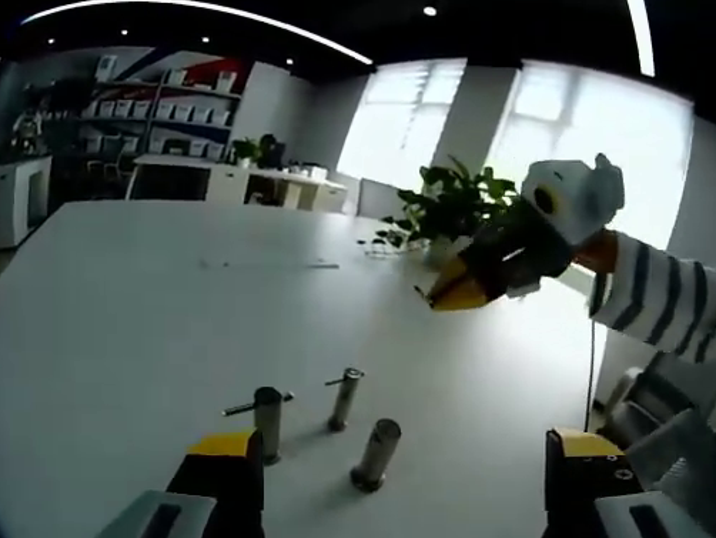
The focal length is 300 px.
<question>please estimate depth for the surface at <518, 180></question>
<answer>Approximately 2.340 meters</answer>
<question>So how far away from us is the surface at <501, 89> in this picture?</question>
<answer>Approximately 2.365 meters</answer>
<question>The surface at <605, 288> vs the surface at <268, 495>: is the first one nearer the camera?</question>
<answer>No</answer>
<question>In the actual world, the surface at <164, 146> is how far from the surface at <501, 89>?</question>
<answer>Approximately 4.831 meters</answer>
<question>What distance is the surface at <214, 214> from the camera at?</question>
<answer>Approximately 0.832 meters</answer>
<question>Identify the one closer to the camera: the surface at <164, 146> or the surface at <268, 393>.</question>
<answer>The surface at <268, 393></answer>
